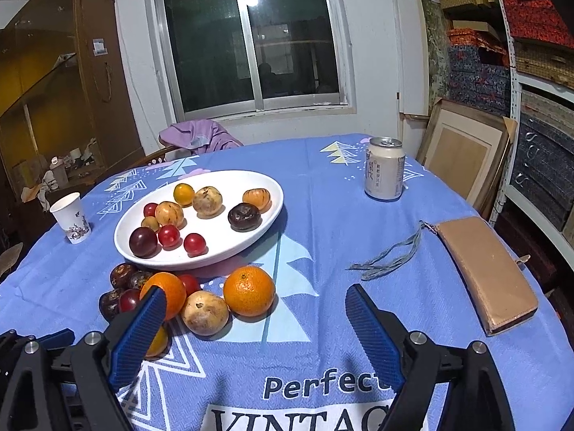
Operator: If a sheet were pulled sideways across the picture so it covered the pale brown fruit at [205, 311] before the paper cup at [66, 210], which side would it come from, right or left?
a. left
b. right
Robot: b.
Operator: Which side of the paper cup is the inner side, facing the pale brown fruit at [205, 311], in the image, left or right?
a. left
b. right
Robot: b.
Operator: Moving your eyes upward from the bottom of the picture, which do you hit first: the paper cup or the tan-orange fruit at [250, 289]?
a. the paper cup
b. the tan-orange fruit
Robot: b.
